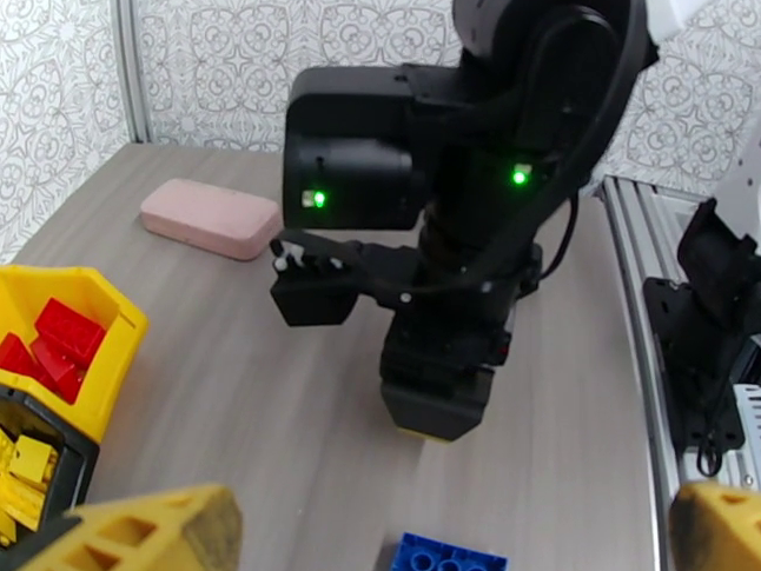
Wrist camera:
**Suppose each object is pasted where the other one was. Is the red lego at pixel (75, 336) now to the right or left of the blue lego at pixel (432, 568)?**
right

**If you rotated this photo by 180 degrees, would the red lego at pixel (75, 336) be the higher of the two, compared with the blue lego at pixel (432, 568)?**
no

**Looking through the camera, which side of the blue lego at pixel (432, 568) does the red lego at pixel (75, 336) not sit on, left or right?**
right

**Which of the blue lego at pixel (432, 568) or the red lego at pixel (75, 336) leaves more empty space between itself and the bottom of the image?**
the red lego

